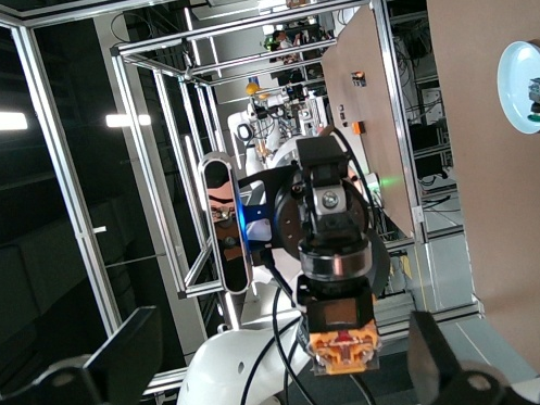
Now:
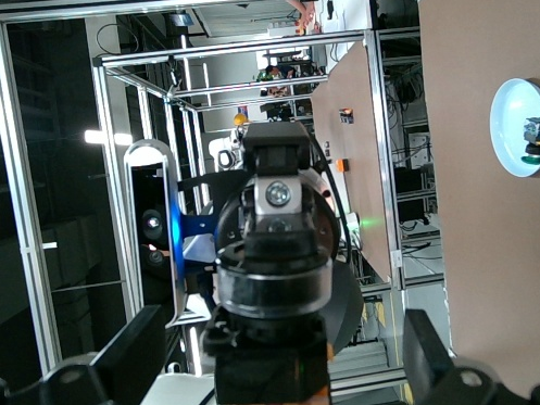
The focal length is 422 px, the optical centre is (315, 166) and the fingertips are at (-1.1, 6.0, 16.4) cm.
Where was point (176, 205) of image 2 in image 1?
[242, 200]
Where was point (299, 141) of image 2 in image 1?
[339, 159]
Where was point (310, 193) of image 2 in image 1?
[350, 194]
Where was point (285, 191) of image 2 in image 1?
[334, 197]
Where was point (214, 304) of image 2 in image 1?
[279, 273]
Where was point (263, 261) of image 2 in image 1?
[329, 247]
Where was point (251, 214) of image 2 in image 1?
[312, 213]
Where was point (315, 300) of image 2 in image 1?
[362, 268]
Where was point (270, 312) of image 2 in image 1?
[336, 277]
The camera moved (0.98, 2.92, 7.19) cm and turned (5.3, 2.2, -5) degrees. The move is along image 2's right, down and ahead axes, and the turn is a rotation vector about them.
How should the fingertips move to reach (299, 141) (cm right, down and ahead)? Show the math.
Same point in image 1: (339, 159)
Lens distortion: small
Corrected for the turn = (339, 159) rotated by (-5.3, -2.2, 5) degrees = (322, 199)
Disparity in y = 199 - 141 = 58 px
Pixels from centre = 199 - 166 = 33 px
Depth = (focal length * move down - pixels from centre * move ahead) / disparity = (422 * 2.92 - 33 * 7.19) / 58 = (1232.24 - 237.27) / 58 = 994.97 / 58 = 17.2 cm
Right of the camera = (x - centre x) * depth / focal length = (299 - 315) * 17.2 / 422 = -0.7 cm
Down from the camera = (y - centre y) * depth / focal length = (141 - 166) * 17.2 / 422 = -1.0 cm
Offset = (right, down, depth) - fingertips = (-0.7, -1.0, 17.2) - (-1.1, 6.0, 16.4) = (0.4, -7.0, 0.8) cm
If I closed now, would that point be between the fingertips? no
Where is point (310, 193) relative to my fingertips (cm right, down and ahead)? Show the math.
Same point in image 1: (350, 194)
Lens distortion: small
Corrected for the turn = (350, 194) rotated by (-5.3, -2.2, 5) degrees = (330, 236)
Disparity in y = 236 - 193 = 43 px
Pixels from centre = 236 - 166 = 70 px
Depth = (focal length * move down - pixels from centre * move ahead) / disparity = (422 * 2.92 - 70 * 7.19) / 43 = (1232.24 - 503.3) / 43 = 728.94 / 43 = 17.0 cm
Right of the camera = (x - centre x) * depth / focal length = (310 - 315) * 17.0 / 422 = -0.2 cm
Down from the camera = (y - centre y) * depth / focal length = (193 - 166) * 17.0 / 422 = 1.1 cm
Offset = (right, down, depth) - fingertips = (-0.2, 1.1, 17.0) - (-1.1, 6.0, 16.4) = (0.9, -4.9, 0.6) cm
If I closed now, would that point be between the fingertips? no
